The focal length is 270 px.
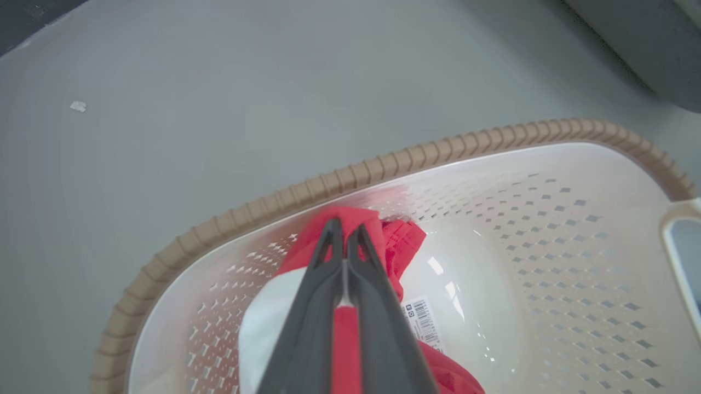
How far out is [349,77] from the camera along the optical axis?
27.0cm

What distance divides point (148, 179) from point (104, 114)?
0.092 m

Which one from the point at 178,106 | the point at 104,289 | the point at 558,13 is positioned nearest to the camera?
the point at 104,289

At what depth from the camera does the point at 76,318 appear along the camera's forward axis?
0.718 feet

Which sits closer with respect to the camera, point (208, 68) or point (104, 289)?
point (104, 289)

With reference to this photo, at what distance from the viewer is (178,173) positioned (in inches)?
9.94

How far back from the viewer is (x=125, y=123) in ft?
0.870

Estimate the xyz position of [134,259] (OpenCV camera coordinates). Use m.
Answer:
(-0.197, 0.063, 0.237)

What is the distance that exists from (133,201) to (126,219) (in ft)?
0.058

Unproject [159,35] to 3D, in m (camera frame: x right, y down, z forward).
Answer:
(-0.208, -0.168, 0.281)

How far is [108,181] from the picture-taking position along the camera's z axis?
0.826 feet

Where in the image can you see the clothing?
[402, 243]

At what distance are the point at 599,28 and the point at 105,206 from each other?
0.515 m

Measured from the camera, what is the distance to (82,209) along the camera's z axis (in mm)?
243

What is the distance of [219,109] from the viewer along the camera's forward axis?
0.862 feet

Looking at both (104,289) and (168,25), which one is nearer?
(104,289)

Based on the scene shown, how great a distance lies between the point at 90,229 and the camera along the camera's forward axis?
23.9cm
